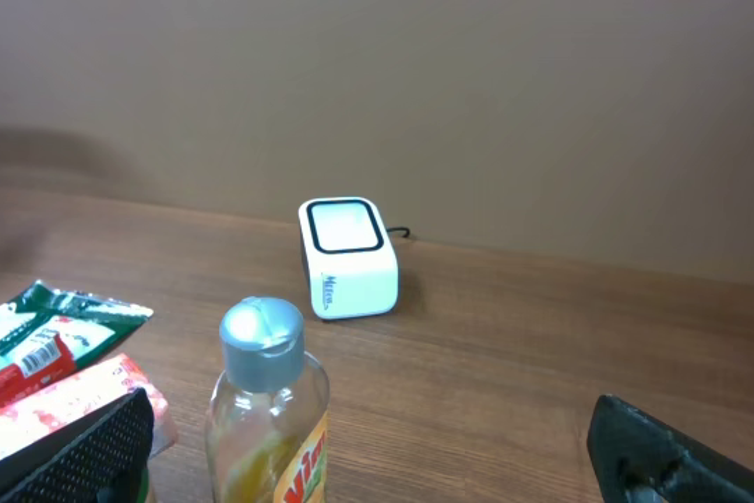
<question>Were this image turned on its side counterclockwise, would the yellow bottle at (265, 421) be shown below or above the package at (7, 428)?
A: below
B: above</question>
<answer>B</answer>
<question>From the wrist camera's view, which side of the package faces away from the gripper: left or right?
A: left
B: right</question>
<answer>A</answer>
